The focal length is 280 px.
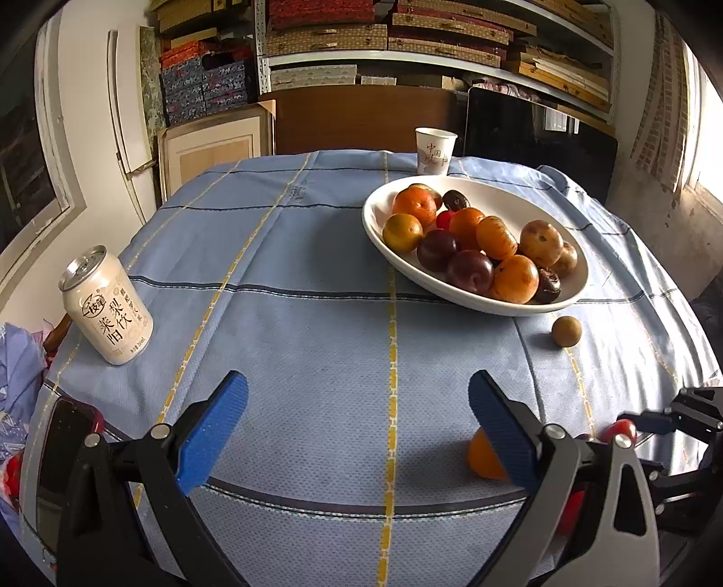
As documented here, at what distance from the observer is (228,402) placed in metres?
0.093

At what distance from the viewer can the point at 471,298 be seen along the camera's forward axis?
18.5 centimetres

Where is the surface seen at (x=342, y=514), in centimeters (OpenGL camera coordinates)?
(-0.8, -11.7, -11.7)

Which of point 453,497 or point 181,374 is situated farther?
point 181,374

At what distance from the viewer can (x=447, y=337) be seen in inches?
8.00

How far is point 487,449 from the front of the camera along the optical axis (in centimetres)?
11.9

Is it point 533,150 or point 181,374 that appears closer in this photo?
point 181,374

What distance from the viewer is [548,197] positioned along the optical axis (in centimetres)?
43.6

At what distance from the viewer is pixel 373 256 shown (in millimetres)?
275

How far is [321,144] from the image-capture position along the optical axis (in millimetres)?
1128

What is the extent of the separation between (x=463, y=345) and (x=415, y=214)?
0.141m

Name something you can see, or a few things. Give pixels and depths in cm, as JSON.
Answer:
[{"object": "desk", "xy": [294, 325], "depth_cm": 21.3}]

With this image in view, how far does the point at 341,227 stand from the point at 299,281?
0.100 metres

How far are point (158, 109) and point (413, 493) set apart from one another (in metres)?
1.767

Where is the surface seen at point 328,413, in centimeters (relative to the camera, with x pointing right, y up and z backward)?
(-1.8, -7.2, -16.2)

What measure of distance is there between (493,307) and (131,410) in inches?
11.25

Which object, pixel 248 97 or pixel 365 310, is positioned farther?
pixel 248 97

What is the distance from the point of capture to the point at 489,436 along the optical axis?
8.7 centimetres
